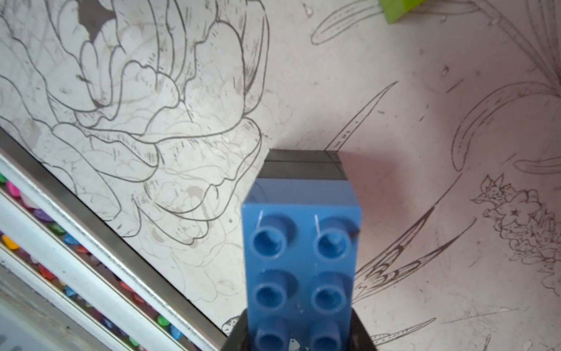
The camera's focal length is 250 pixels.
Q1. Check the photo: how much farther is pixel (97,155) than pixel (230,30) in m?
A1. 0.02 m.

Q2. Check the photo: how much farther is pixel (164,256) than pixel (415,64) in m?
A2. 0.04 m.

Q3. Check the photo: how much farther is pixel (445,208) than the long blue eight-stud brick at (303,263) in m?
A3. 0.05 m.

